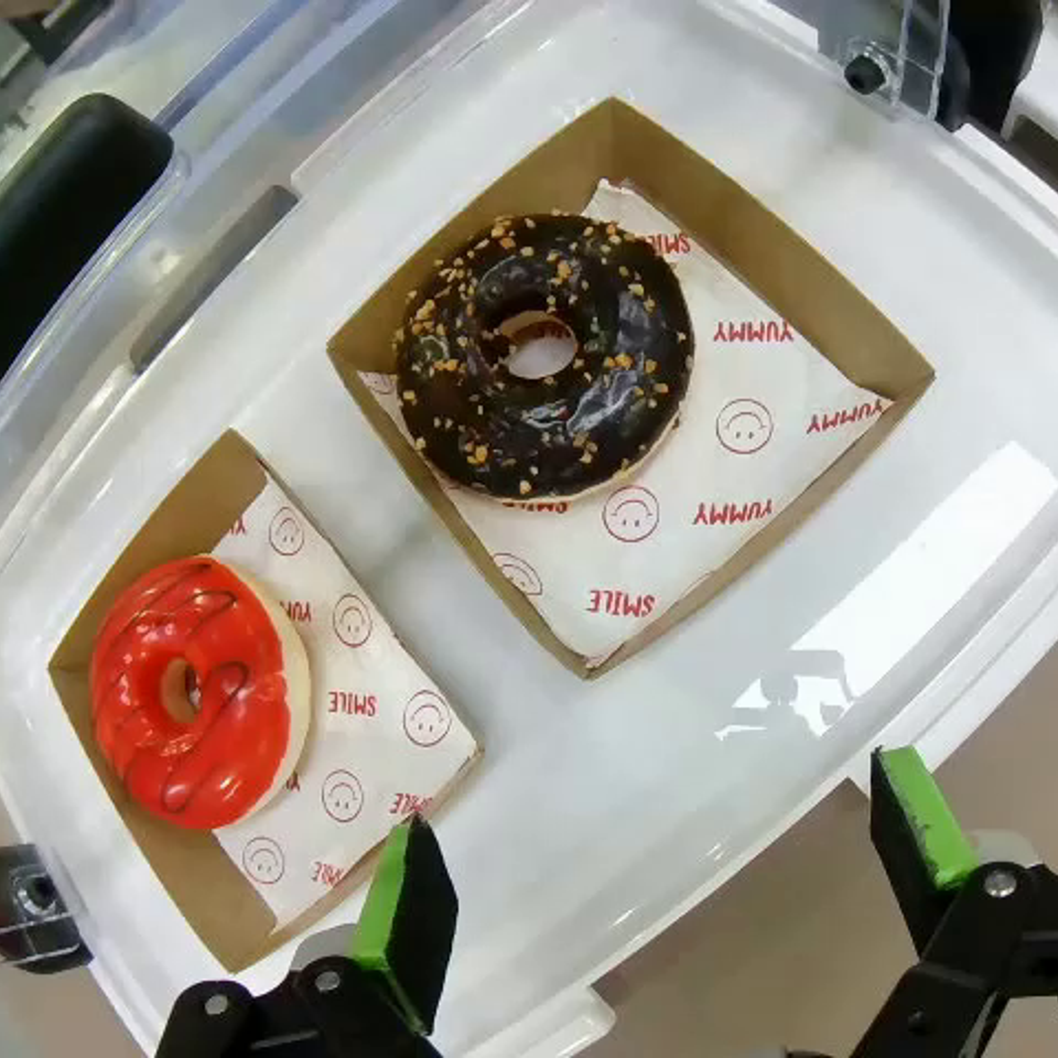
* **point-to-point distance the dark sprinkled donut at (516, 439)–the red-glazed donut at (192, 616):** 125 millimeters
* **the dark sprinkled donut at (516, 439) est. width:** 88 millimeters
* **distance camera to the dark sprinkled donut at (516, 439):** 227 millimeters
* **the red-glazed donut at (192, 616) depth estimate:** 246 millimeters
